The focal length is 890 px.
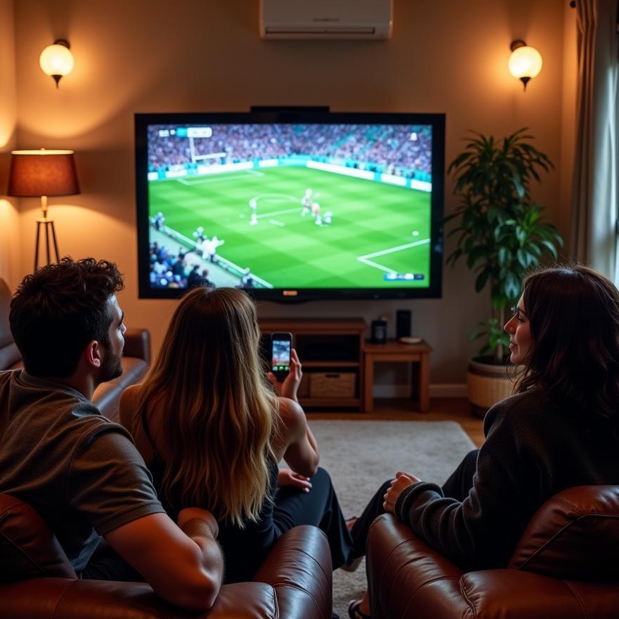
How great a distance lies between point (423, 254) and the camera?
5463mm

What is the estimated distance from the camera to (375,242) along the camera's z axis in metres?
5.45

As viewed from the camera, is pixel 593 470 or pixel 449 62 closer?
pixel 593 470

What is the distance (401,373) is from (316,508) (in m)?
3.46

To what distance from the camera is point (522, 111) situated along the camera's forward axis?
5.58 meters

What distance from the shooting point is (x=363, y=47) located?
5510 millimetres

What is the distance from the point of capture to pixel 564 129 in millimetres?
5533

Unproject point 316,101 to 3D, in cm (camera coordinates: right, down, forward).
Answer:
(4, -129, 555)

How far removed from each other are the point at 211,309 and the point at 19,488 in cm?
54

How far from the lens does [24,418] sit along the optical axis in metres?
1.55

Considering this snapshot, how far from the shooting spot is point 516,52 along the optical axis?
5417 millimetres

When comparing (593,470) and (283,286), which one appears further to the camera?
(283,286)

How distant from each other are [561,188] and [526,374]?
13.2 ft

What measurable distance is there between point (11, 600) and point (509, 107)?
190 inches

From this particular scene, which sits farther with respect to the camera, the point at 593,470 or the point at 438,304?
the point at 438,304

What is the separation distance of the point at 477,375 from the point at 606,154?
143 cm

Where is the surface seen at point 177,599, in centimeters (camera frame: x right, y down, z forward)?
(-21, 45, 138)

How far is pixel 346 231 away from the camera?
5456 mm

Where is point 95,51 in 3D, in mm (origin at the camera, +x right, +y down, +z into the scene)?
(-1326, -1596, 5520)

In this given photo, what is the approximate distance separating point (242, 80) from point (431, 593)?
4454mm

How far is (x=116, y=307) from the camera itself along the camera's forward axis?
1.72 meters
